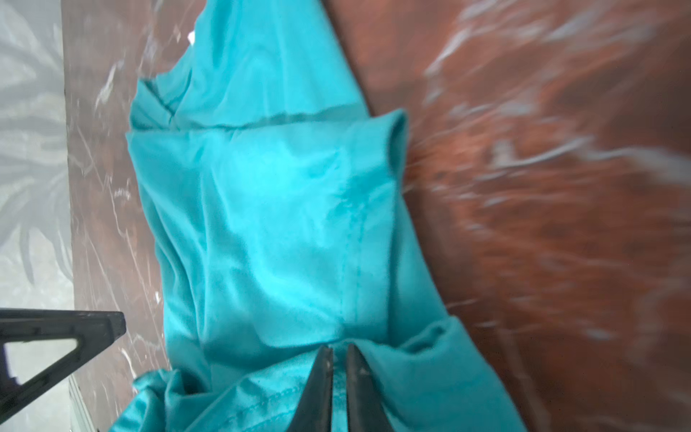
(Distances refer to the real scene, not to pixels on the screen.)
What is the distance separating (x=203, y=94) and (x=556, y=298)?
180 mm

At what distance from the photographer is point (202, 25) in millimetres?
133

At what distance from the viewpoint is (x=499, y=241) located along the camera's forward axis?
7.1 centimetres

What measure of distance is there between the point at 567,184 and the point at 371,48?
74mm

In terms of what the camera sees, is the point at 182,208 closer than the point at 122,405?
Yes

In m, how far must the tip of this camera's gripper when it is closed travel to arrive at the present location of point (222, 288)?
0.08

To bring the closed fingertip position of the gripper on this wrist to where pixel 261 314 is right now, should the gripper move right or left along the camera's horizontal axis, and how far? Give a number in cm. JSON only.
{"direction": "left", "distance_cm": 3.7}

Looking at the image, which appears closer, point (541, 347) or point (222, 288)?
point (541, 347)

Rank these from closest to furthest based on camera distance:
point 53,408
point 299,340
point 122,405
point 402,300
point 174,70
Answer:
point 402,300 < point 299,340 < point 174,70 < point 122,405 < point 53,408

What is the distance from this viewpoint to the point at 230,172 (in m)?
0.12

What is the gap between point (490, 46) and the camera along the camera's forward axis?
0.228 ft

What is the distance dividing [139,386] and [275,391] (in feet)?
0.45

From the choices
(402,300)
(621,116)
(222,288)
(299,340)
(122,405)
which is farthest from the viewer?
(122,405)

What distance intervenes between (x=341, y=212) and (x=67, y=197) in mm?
655

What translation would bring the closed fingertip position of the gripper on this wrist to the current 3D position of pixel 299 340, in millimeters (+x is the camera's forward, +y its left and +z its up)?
(13, 16, -1)

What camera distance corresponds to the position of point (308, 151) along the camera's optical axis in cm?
9.4

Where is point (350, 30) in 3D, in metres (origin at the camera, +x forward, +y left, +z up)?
(0.094, -0.005, 0.067)

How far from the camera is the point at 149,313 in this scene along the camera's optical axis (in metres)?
0.24

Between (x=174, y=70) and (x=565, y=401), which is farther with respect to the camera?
(x=174, y=70)

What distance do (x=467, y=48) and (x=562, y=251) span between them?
2.36 inches

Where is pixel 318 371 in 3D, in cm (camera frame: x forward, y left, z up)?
(7.7, 0.6, -4.6)

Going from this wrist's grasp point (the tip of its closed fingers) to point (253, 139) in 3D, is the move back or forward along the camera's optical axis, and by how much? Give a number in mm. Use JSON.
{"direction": "forward", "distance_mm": 18}

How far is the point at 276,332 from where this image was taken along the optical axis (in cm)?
11.5

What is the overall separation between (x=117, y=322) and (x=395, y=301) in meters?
0.19

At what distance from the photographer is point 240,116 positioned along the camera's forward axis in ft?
0.41

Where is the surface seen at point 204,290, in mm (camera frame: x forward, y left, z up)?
(151, 83, -43)

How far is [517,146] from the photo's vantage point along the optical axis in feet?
0.22
